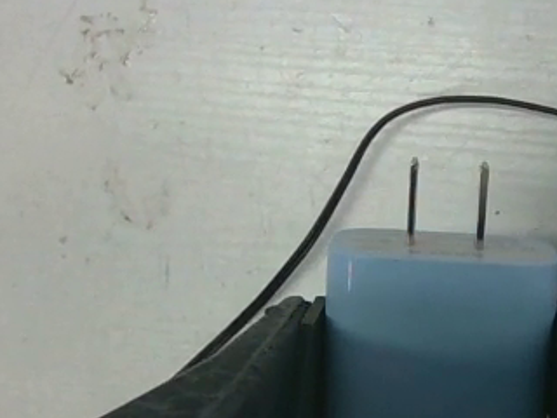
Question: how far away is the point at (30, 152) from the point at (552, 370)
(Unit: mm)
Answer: 193

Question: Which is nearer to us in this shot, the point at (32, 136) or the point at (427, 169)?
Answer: point at (427, 169)

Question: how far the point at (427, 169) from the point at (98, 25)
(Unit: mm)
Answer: 113

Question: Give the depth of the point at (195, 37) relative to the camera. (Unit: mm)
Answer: 241

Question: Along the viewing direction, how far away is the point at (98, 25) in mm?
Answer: 253

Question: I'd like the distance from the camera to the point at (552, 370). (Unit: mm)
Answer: 125

